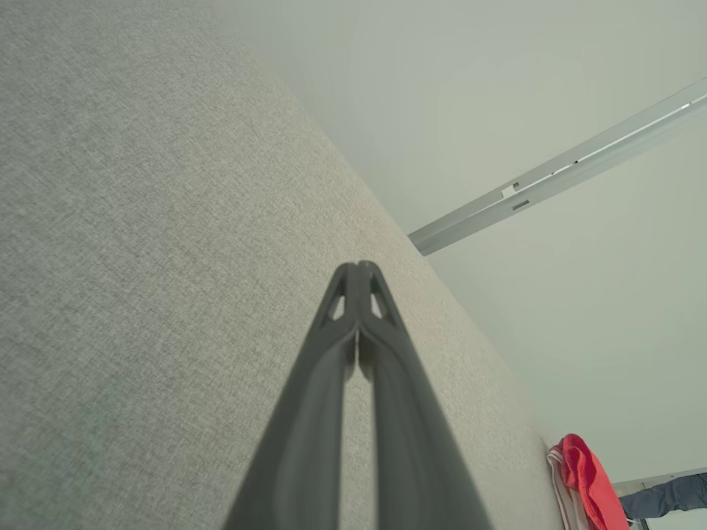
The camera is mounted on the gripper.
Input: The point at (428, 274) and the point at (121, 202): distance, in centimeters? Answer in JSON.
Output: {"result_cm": 35.5}
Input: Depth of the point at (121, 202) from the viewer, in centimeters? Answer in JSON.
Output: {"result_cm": 16.9}
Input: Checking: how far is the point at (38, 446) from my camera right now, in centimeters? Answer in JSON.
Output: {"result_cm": 11.6}
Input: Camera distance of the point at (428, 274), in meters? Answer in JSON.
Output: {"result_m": 0.455}
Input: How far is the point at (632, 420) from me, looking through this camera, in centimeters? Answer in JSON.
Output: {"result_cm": 105.6}
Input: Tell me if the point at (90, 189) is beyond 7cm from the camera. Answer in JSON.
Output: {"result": true}
